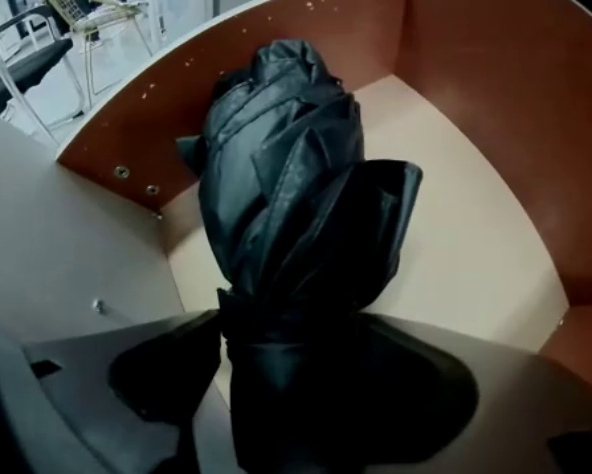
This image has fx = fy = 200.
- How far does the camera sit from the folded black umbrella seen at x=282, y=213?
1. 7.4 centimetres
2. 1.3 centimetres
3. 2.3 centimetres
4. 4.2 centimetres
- 1. 7.4 centimetres
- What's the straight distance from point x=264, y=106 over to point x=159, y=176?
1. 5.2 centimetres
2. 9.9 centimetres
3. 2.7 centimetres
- 2. 9.9 centimetres
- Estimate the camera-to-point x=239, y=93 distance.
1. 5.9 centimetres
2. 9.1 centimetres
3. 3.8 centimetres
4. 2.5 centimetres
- 2. 9.1 centimetres
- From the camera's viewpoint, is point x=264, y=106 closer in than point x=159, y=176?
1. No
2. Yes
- 2. Yes
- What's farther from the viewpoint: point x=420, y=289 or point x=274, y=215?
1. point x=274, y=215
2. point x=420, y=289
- 2. point x=420, y=289
